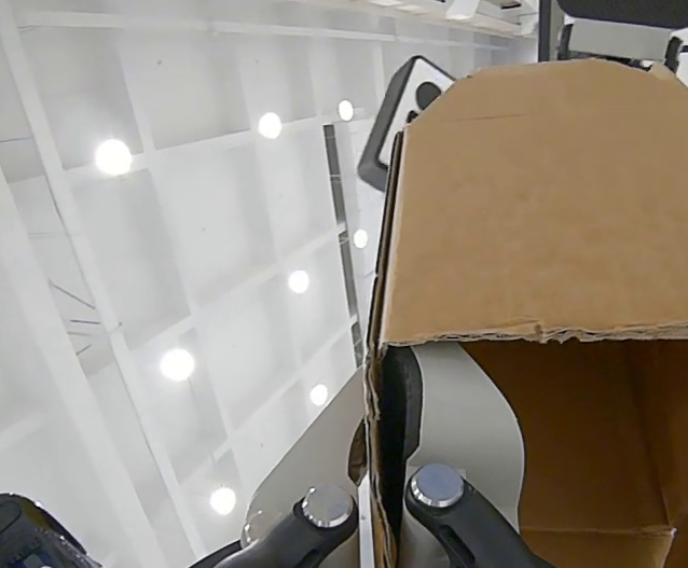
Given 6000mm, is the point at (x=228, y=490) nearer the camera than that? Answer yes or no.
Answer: yes
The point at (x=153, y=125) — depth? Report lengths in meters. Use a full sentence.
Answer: The depth of the point at (x=153, y=125) is 4.045m.
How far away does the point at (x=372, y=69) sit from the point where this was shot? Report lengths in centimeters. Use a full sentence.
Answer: The range from the camera to the point at (x=372, y=69) is 580.9cm.
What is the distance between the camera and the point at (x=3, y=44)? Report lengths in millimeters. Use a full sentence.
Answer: The camera is separated from the point at (x=3, y=44) by 3358mm.
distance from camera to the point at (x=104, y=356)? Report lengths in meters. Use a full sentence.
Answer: From the lens, the point at (x=104, y=356) is about 3.632m away.
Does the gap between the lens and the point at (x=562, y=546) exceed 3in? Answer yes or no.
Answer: yes
